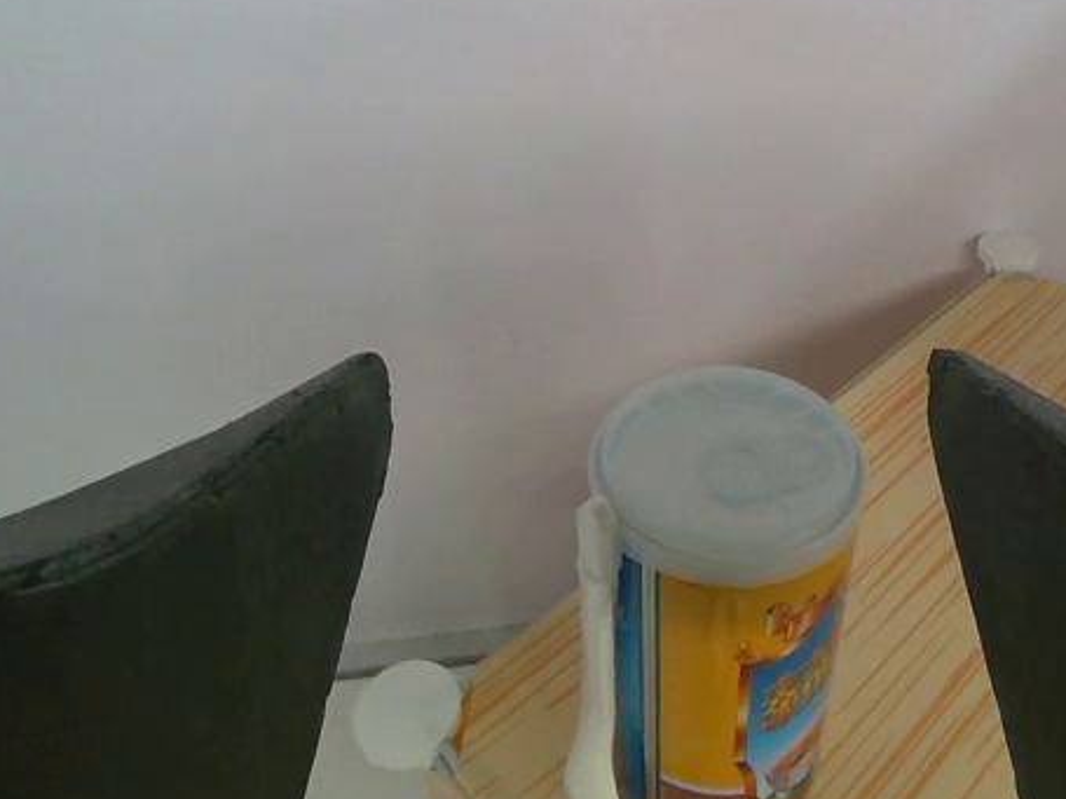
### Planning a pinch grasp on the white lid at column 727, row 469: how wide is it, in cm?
6 centimetres

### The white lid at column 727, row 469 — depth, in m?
0.21 metres

